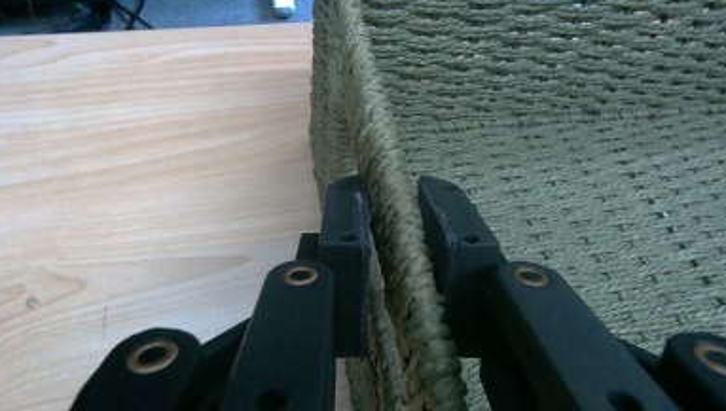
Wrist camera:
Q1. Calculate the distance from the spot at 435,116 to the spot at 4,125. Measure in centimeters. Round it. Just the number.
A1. 25

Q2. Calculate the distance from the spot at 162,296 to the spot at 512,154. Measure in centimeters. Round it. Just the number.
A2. 20

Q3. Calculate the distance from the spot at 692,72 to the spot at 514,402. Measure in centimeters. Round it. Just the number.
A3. 29

